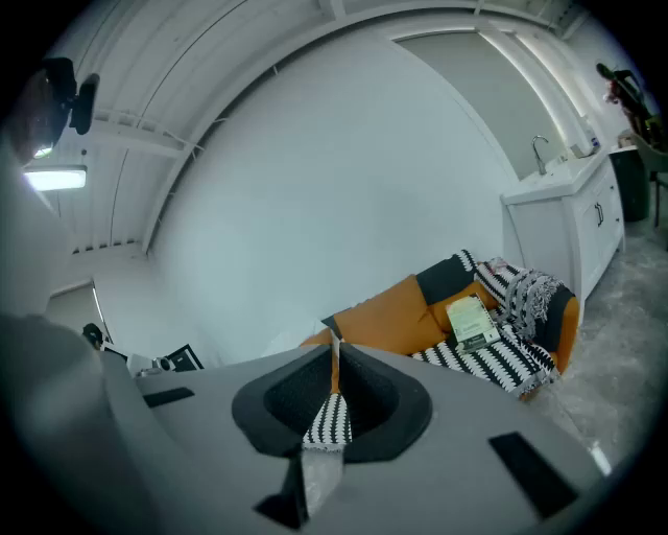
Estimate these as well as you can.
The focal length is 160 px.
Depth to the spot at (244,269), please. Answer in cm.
119.6 centimeters
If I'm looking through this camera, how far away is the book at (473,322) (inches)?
20.7 inches
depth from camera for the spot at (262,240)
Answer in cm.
111.0 centimeters
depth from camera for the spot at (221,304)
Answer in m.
1.355 meters
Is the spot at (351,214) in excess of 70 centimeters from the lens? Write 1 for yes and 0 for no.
1
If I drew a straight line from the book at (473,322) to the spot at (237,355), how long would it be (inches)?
81.3 inches
